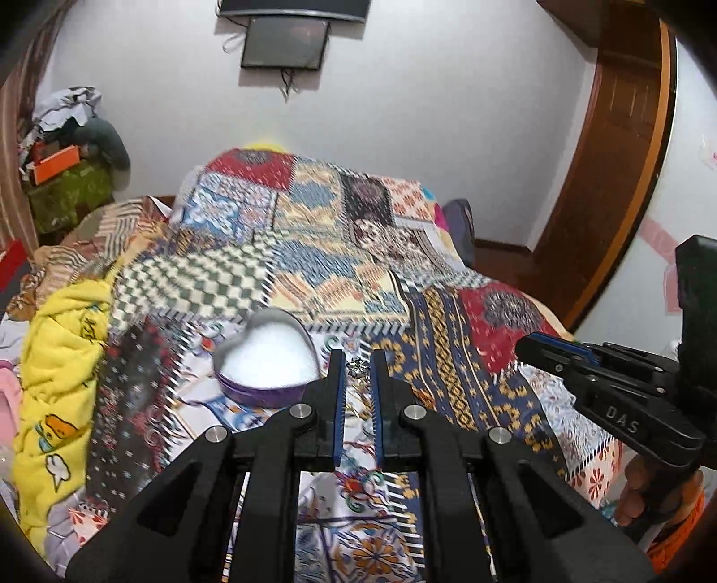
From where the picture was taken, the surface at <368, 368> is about 0.29 metres away.
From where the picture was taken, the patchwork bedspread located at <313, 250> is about 0.41 metres away.
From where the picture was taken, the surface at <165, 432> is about 0.18 metres away.
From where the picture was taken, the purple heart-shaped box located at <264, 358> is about 0.24 metres away.
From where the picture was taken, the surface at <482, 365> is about 0.32 metres away.
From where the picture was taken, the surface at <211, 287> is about 0.29 metres away.
